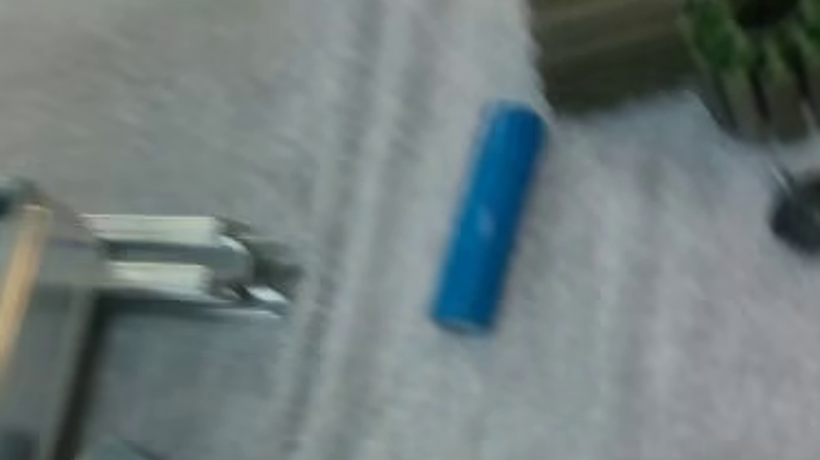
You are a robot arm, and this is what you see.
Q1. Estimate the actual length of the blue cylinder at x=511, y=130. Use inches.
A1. 2.7 inches

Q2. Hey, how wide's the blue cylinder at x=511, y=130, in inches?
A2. 0.7 inches

